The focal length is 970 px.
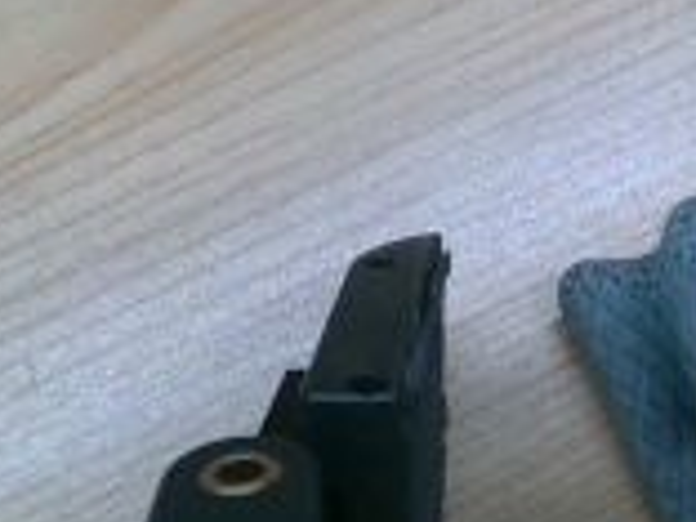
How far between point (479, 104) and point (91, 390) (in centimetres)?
5.9

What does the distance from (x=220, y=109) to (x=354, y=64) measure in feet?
0.060

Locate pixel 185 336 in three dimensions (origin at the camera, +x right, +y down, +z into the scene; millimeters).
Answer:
(-18, 9, 117)

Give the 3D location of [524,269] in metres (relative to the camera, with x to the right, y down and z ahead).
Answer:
(0.022, 0.001, 0.116)

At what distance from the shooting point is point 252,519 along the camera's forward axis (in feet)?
0.216

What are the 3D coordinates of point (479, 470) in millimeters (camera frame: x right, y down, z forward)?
(15, 23, 108)

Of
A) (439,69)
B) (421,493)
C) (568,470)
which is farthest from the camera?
(439,69)

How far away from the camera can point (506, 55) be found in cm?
12.8

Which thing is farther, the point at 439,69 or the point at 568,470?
the point at 439,69

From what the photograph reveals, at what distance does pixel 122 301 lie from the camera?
0.119 m

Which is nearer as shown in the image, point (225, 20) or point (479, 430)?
point (479, 430)

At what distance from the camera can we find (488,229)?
119mm

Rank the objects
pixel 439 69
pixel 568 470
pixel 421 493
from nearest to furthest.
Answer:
pixel 421 493, pixel 568 470, pixel 439 69

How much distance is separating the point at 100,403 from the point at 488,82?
6.2cm

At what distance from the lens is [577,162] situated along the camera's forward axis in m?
0.121

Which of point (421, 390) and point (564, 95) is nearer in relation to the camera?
point (421, 390)

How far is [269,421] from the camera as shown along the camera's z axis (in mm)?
84

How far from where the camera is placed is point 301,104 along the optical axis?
0.418 feet

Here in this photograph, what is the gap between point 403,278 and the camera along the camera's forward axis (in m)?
0.089

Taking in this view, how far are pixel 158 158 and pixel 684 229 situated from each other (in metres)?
0.066

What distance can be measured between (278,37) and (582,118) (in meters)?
0.042

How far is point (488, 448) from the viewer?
108 millimetres
